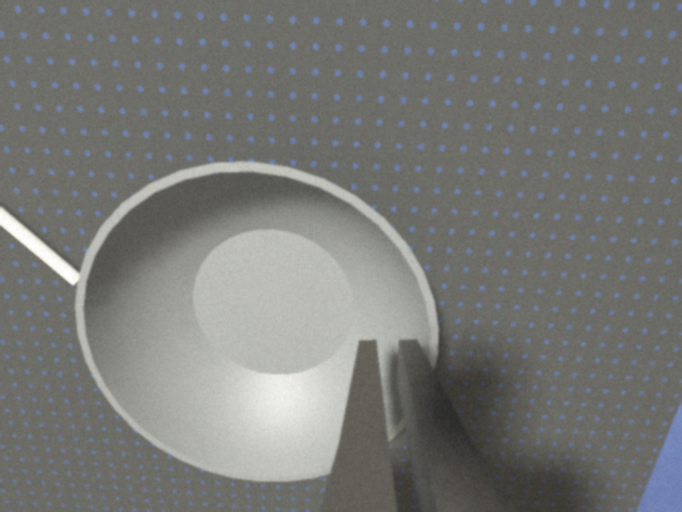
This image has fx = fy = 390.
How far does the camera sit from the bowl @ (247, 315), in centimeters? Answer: Around 18.2 centimeters.
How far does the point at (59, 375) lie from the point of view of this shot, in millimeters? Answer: 202 millimeters.
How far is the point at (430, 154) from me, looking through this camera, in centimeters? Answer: 15.9 centimeters.
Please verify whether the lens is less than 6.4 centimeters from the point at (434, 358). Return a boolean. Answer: false
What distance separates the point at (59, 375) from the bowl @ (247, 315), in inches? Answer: Roughly 4.3 inches.
